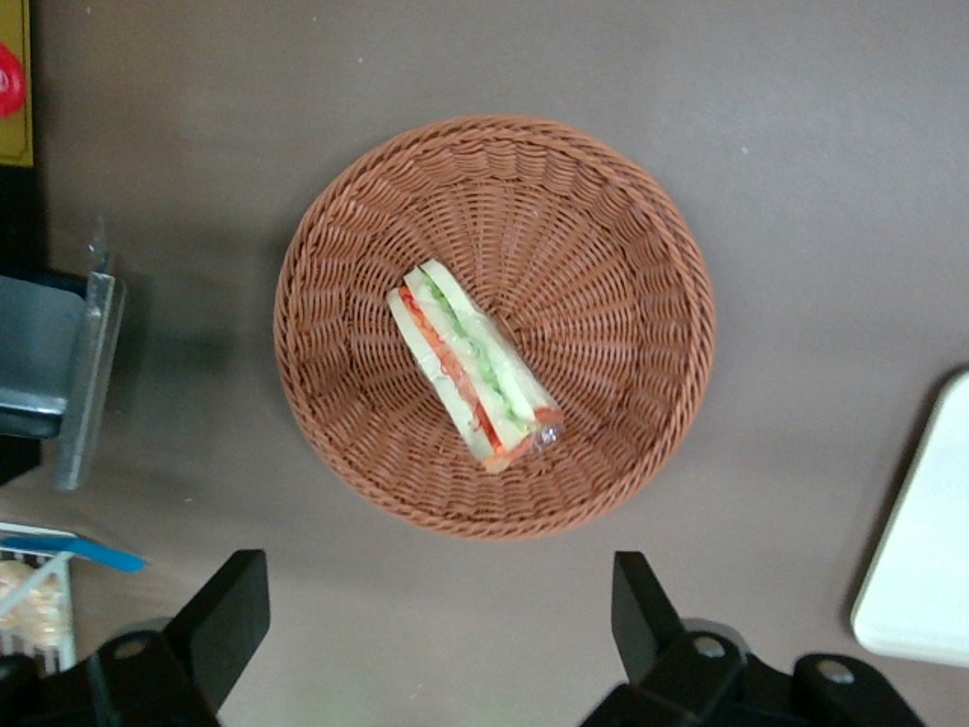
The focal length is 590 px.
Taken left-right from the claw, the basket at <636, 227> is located 0.109m to the right.
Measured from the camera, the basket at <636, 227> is 0.380m away.
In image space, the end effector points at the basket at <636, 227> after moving up.
